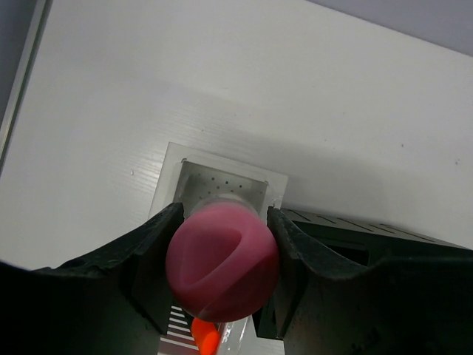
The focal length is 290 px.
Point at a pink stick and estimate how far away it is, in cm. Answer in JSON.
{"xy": [222, 259], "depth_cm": 9.8}
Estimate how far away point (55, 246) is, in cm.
36.4
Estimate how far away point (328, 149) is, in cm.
38.3
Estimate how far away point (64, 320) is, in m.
0.054
